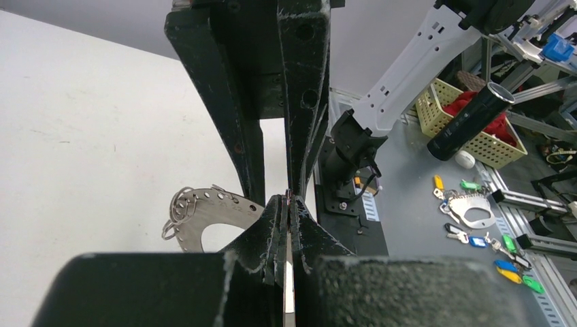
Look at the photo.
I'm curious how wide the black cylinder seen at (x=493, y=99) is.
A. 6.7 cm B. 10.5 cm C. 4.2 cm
A.
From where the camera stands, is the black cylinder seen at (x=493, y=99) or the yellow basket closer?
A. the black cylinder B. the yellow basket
A.
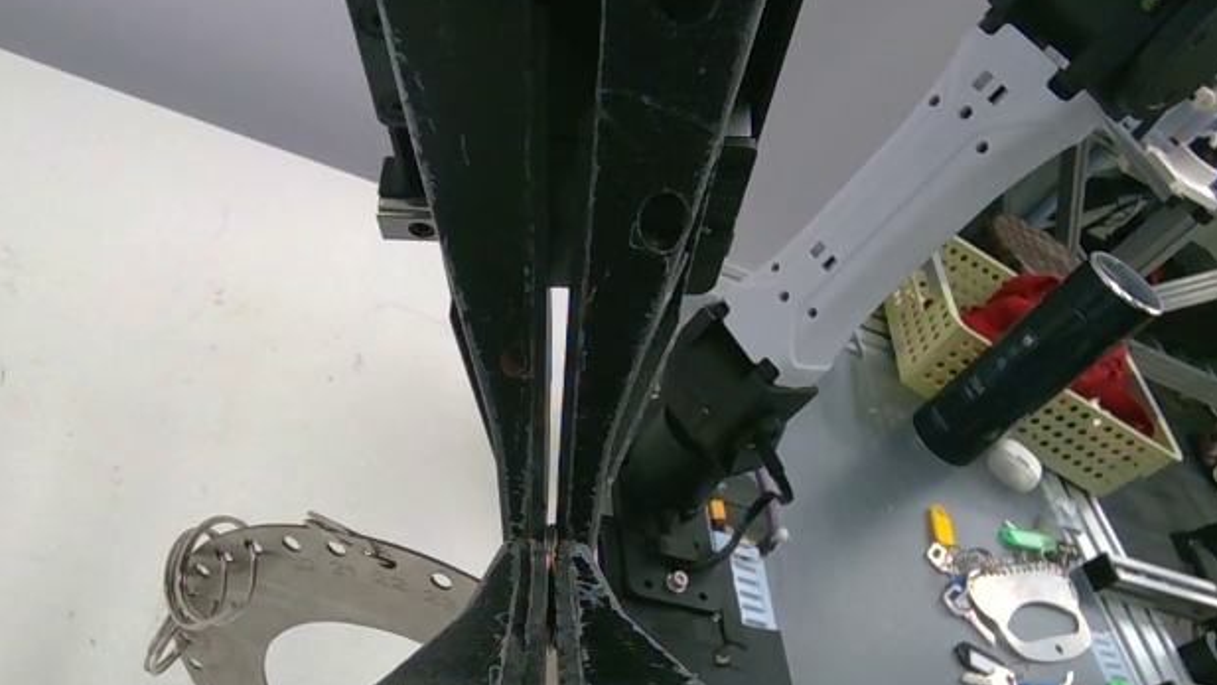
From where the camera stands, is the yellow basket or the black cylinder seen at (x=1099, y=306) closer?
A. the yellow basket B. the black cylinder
B.
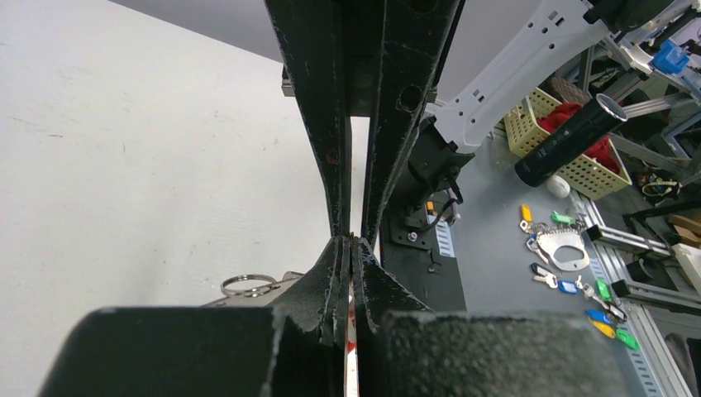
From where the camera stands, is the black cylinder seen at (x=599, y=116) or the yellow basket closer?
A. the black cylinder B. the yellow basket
A.
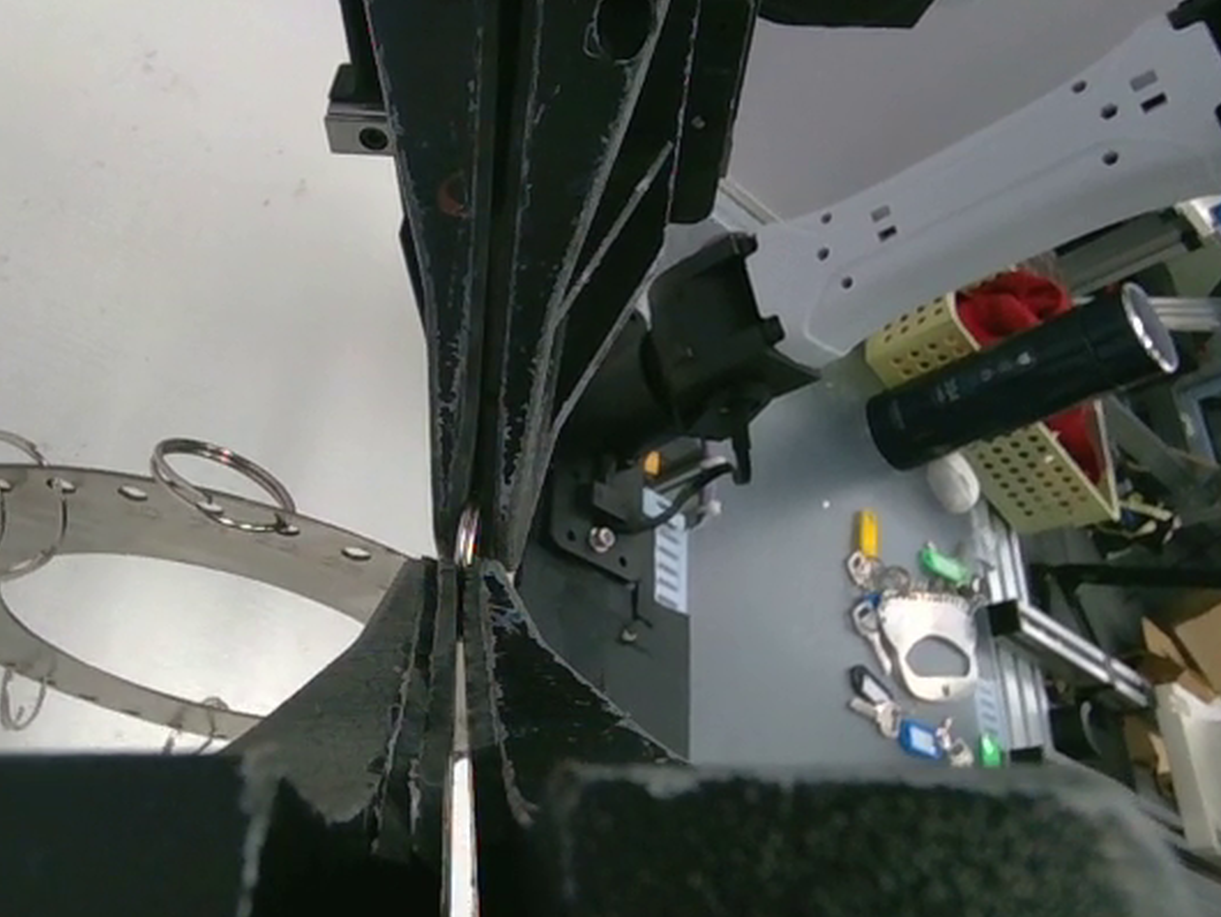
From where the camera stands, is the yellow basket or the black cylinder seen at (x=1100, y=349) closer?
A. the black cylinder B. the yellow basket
A.
